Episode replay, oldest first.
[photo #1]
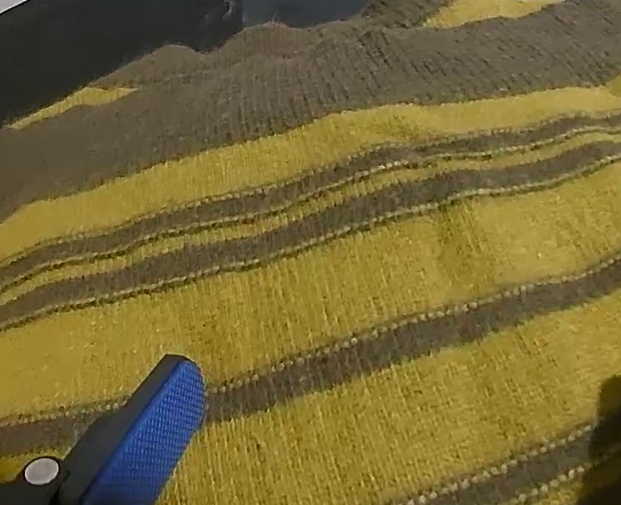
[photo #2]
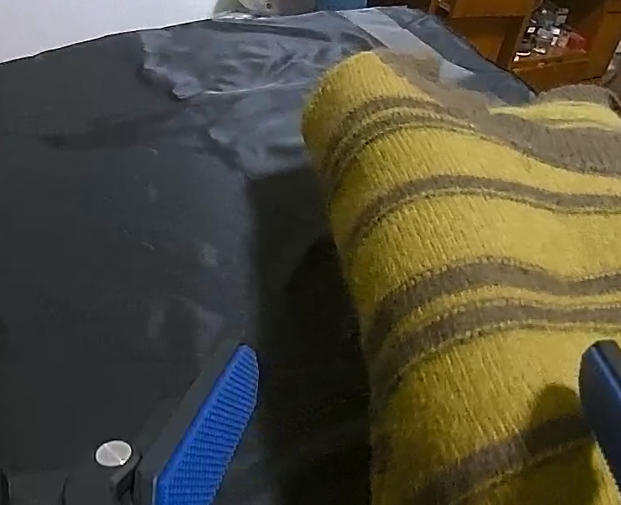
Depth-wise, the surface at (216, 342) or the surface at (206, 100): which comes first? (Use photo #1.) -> The surface at (216, 342).
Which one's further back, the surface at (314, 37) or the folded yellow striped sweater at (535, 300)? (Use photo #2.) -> The surface at (314, 37).
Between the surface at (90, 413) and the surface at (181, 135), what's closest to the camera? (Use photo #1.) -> The surface at (90, 413).
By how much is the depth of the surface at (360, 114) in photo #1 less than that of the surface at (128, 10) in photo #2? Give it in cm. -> 120 centimetres.
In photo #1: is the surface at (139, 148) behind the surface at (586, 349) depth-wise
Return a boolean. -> True
